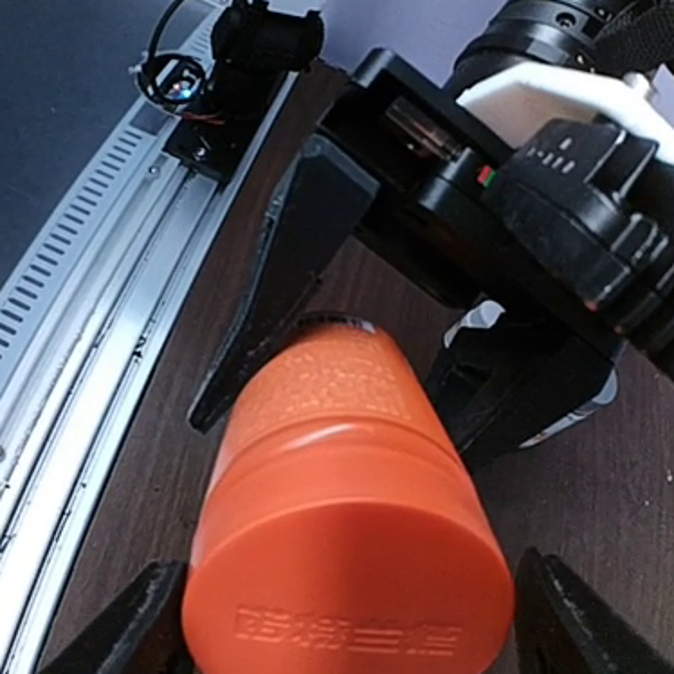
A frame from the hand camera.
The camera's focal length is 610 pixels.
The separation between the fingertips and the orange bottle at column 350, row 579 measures 1.8 centimetres.
